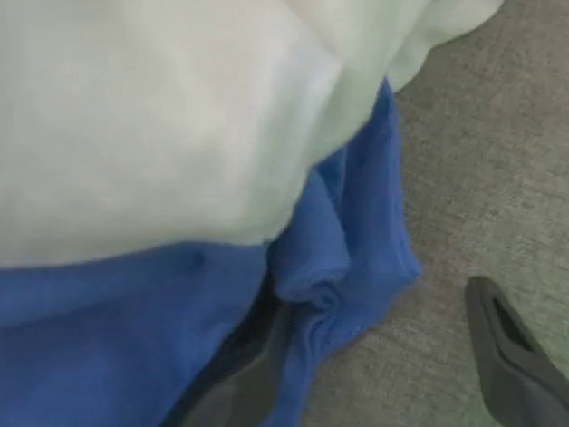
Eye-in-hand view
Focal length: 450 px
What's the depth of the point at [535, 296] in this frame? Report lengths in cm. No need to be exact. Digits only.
9

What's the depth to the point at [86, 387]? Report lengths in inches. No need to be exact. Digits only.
4

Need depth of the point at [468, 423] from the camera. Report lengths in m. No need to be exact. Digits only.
0.09

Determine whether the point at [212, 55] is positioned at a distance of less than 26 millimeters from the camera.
No

